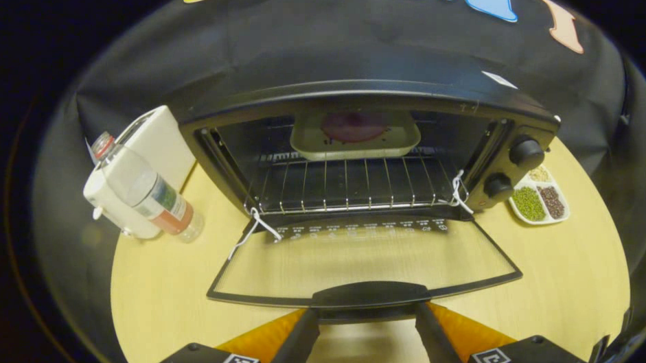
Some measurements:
distance the point at (369, 261) to the black electric oven near (366, 99): 7.0 in.
farther of the point at (288, 296) and the point at (362, 227): The point at (362, 227).
the point at (215, 78) distance to camera: 15.6 in.
depth at the black electric oven near (366, 99): 5.0 in.
